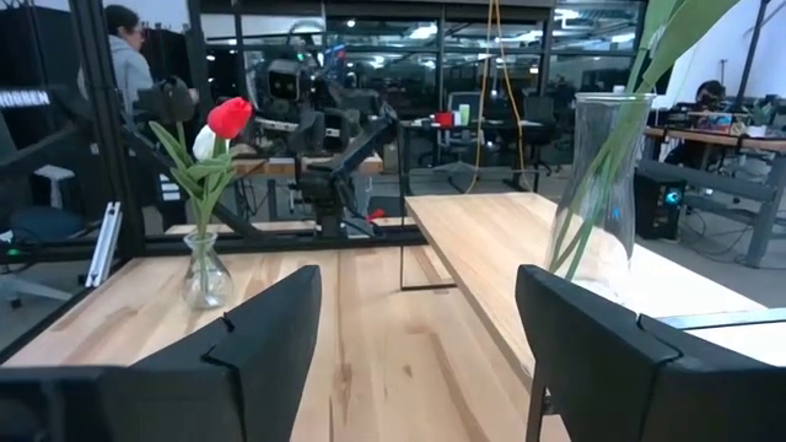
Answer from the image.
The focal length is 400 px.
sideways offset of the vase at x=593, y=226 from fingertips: Right by 12 cm.
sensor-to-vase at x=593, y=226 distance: 26 cm.
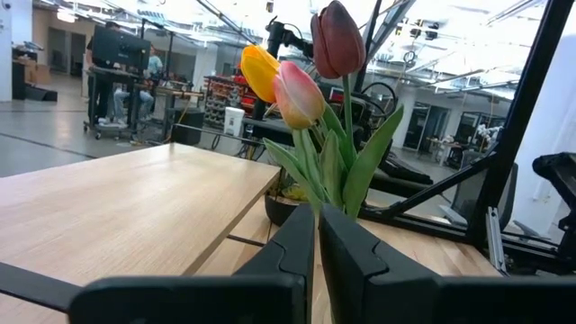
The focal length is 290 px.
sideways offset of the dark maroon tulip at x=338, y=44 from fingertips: Right by 2 cm.
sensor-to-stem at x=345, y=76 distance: 19 cm.
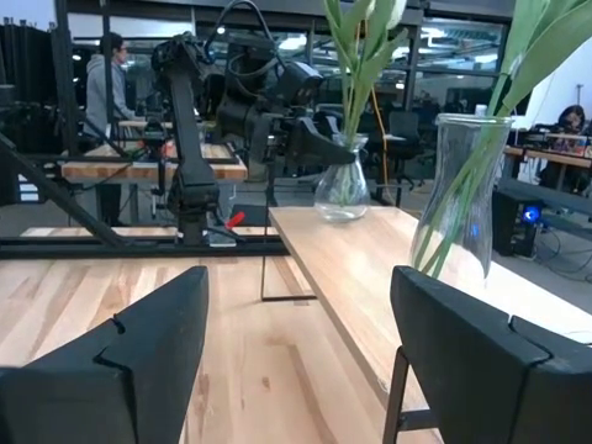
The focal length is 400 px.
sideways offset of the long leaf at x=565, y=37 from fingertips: Right by 15 cm.
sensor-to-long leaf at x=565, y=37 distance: 22 cm.
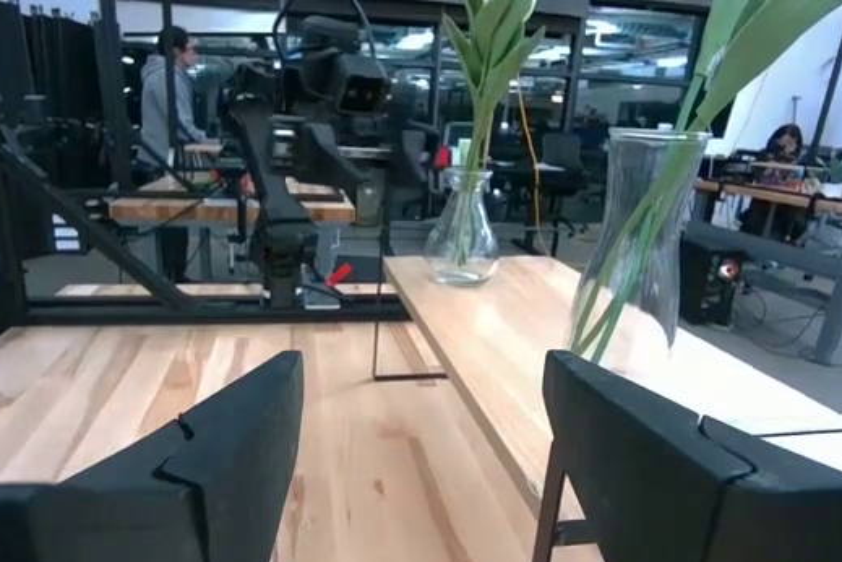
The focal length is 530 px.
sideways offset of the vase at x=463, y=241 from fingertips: Right by 6 cm.
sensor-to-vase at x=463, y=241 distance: 48 cm.
